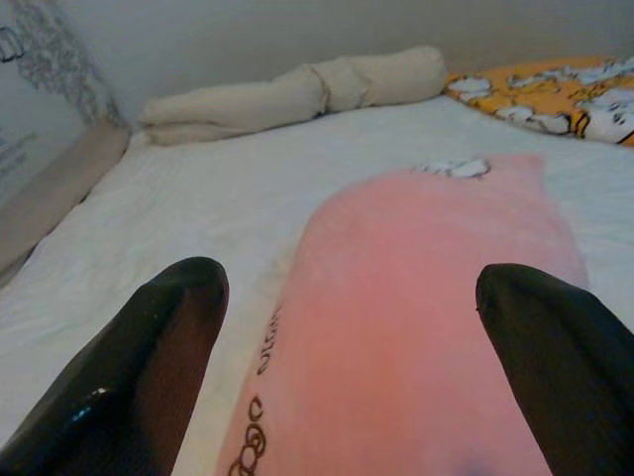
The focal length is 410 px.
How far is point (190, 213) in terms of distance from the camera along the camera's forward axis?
26.81 inches

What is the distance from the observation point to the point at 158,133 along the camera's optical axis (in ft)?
3.293

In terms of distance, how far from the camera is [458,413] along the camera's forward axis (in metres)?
0.171

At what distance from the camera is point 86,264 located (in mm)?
577

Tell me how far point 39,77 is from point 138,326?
3.310 ft

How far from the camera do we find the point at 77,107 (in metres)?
0.941

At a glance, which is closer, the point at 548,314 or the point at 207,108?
the point at 548,314

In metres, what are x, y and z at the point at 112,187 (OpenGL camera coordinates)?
(-0.426, 0.105, -0.829)

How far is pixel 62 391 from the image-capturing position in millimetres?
58

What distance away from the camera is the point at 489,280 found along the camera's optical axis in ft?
0.321

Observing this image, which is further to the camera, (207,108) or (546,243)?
(207,108)

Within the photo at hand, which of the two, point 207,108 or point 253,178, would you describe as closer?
point 253,178

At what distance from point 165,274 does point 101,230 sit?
670 mm

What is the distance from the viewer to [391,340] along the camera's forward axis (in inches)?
7.95

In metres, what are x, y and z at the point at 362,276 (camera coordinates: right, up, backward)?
(0.025, -0.022, -0.241)

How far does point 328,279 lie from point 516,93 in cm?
95.7

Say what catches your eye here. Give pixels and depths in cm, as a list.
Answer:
- pillow [416, 328]: 20.3 cm
- rolled cream blanket [298, 89]: 101.0 cm
